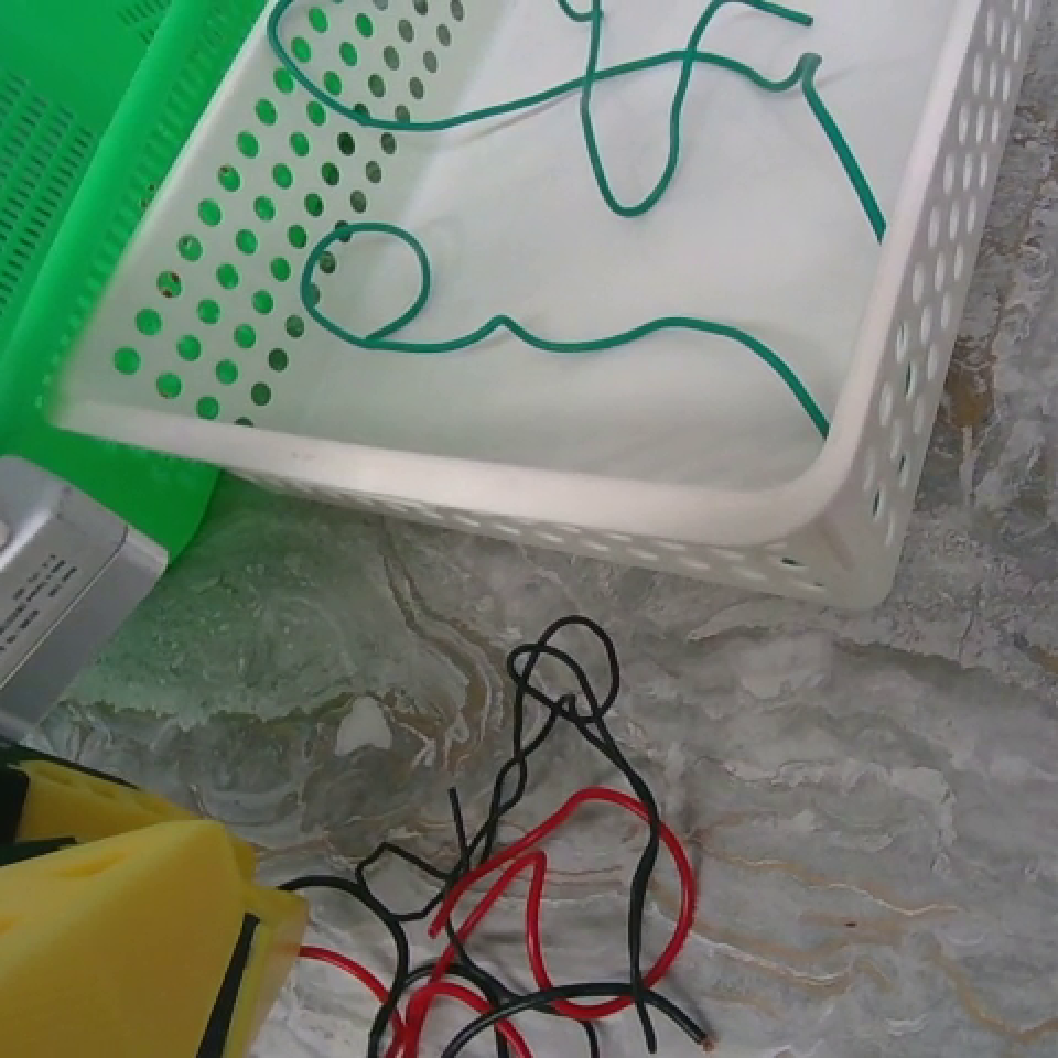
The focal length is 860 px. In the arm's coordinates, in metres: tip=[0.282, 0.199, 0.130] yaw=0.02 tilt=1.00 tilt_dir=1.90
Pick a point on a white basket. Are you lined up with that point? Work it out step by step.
White basket: at (607, 497)
Where the gripper would land if it went straight down: (890, 913)
Error right in the picture ≈ -0.023 m
Error up in the picture ≈ 0.065 m
Picture right, in the arm's axes = (cos(yaw), sin(yaw)) = (cos(0.02), sin(0.02)) = (1.000, 0.020)
Picture up, in the arm's axes = (-sin(yaw), cos(yaw)) = (-0.020, 1.000)
Move = error right × picture right + error up × picture up = -0.023 × (1.000, 0.020) + 0.065 × (-0.020, 1.000) = (-0.024, 0.065) m
Target = tip + move = (0.282, 0.199) + (-0.024, 0.065) = (0.258, 0.264) m
Distance to move = √((-0.024)² + 0.065²) = 0.069 m
Lined up (within 0.02 m)? 0.069 ≥ 0.02, so no
